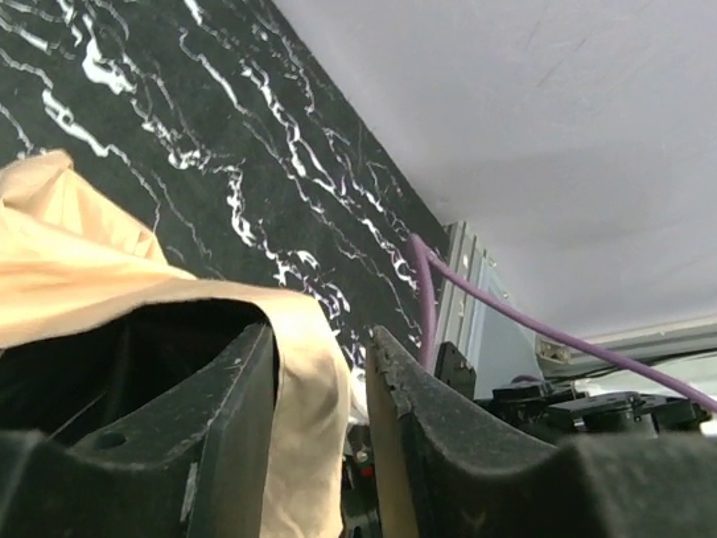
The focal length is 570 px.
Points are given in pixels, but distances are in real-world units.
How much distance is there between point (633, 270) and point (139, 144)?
633mm

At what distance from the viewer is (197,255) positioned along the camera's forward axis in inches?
15.89

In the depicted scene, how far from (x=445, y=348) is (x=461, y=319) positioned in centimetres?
6.9

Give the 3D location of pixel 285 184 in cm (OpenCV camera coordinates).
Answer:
(-6.5, -7.5, 50.4)

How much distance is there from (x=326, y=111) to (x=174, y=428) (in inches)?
21.36

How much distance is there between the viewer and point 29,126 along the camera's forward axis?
0.33m

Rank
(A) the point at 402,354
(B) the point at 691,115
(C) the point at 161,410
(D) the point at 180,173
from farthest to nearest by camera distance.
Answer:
(B) the point at 691,115 > (D) the point at 180,173 > (A) the point at 402,354 > (C) the point at 161,410

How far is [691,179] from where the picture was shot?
2.098ft

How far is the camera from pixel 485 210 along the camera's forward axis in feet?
2.40

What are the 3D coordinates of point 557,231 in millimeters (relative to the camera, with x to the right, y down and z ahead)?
(250, -47, 733)

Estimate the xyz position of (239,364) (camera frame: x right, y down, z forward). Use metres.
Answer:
(-0.022, 0.017, 0.104)

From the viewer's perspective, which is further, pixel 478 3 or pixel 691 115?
pixel 691 115

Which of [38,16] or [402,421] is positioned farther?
[38,16]

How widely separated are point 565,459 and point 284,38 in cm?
58.3

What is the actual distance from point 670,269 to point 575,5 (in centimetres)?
37.4

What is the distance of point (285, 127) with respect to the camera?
52.5 cm

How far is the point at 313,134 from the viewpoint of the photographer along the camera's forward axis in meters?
0.56

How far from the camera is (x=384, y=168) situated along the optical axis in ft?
2.14

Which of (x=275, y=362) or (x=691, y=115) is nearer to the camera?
(x=275, y=362)

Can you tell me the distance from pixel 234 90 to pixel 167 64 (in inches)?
2.68

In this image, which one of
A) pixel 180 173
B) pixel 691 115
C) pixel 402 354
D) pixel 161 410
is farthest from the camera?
pixel 691 115

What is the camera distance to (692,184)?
2.114 feet

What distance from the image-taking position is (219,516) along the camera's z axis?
6.9 centimetres
